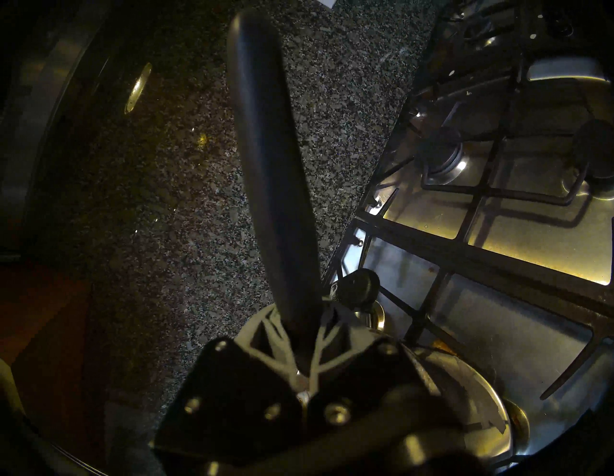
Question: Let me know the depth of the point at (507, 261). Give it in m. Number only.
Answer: 0.186

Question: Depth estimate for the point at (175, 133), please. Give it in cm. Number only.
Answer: 39.7

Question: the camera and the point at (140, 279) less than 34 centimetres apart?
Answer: nope

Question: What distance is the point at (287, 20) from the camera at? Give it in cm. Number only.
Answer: 40.1

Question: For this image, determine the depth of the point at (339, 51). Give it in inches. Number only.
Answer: 17.5

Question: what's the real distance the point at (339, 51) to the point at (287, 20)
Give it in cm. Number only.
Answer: 12.4

